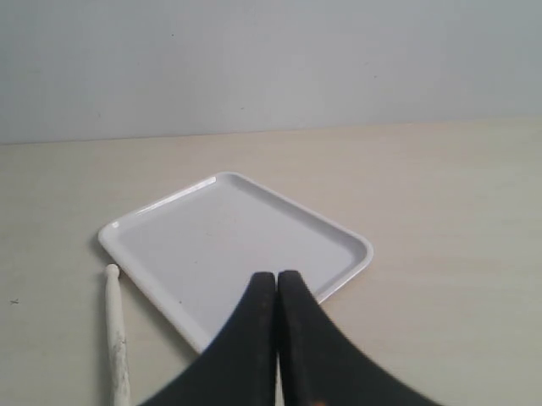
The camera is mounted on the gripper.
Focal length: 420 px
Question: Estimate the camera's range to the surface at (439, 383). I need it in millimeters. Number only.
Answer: 301

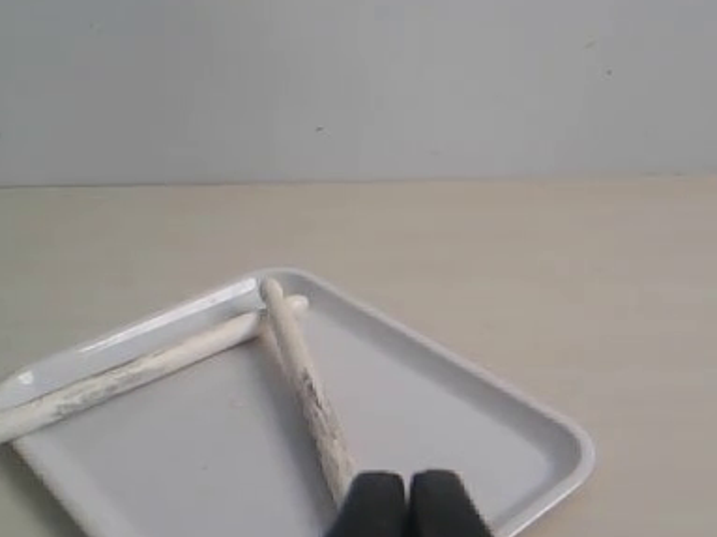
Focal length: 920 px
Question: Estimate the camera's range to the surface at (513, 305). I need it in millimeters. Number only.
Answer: 535

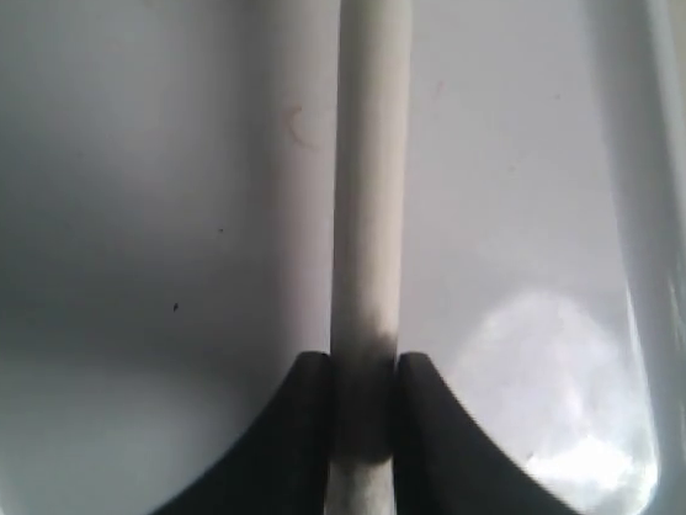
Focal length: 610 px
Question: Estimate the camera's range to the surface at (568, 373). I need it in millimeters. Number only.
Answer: 179

